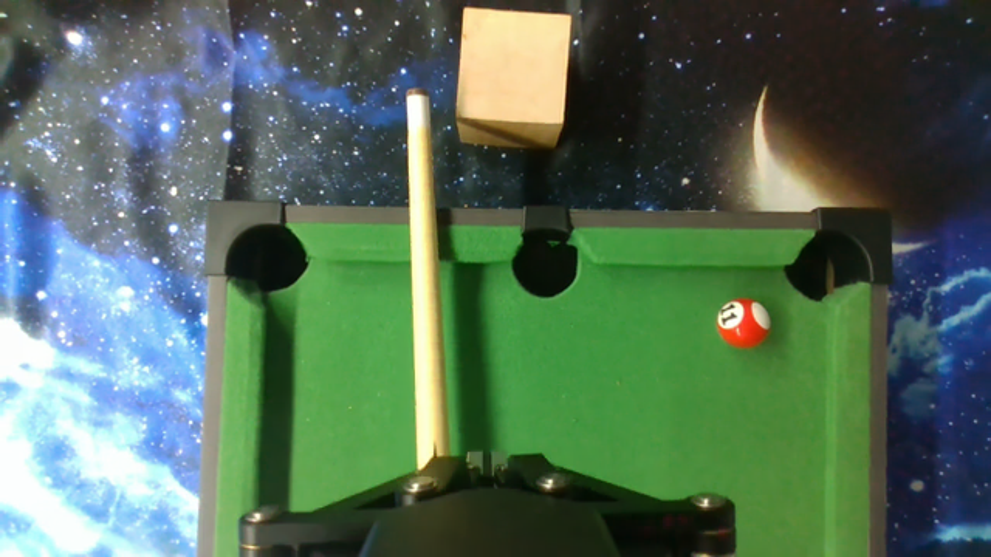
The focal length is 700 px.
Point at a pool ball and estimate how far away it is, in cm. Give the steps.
Location: (744, 324)
Edges: (744, 299), (744, 347)
Apparent span = 347 - 299 = 48 px
Physical span: about 2.4 cm
Distance = focal length * physical span / apparent span = 700 * 2.4 / 48 = 35.0 cm
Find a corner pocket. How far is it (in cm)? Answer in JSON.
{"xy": [818, 262], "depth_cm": 38.1}
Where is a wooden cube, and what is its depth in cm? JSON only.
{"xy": [514, 76], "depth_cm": 37.3}
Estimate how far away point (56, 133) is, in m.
0.43
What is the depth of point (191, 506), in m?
0.42
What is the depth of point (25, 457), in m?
0.42
